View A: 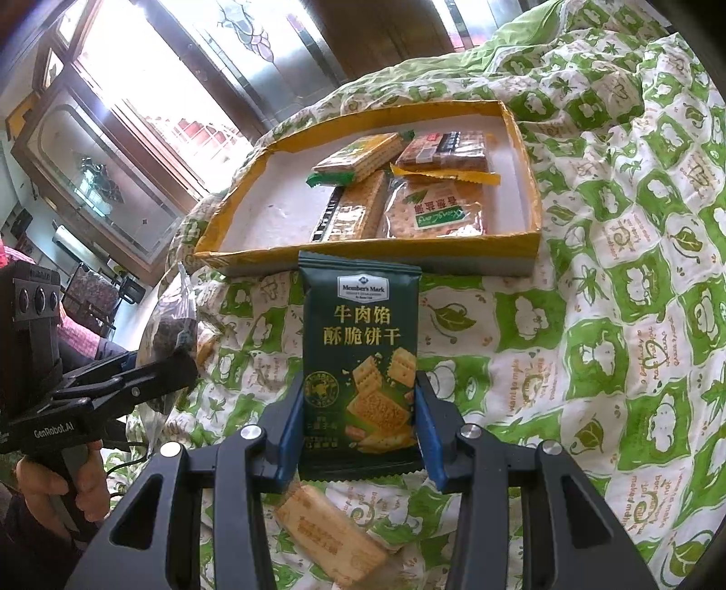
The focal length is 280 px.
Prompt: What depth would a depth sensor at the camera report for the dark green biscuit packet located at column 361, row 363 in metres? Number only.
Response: 0.103

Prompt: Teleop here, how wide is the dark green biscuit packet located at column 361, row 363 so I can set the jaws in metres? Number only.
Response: 0.044

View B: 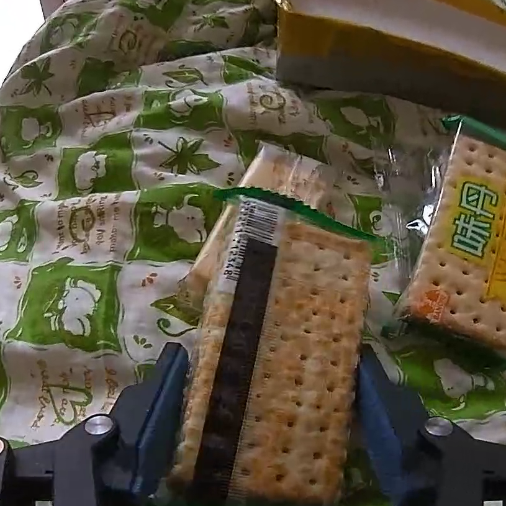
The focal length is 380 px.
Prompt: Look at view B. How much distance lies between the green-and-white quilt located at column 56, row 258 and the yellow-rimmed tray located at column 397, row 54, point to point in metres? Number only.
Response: 0.189

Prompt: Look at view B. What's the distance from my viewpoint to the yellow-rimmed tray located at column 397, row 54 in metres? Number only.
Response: 0.170

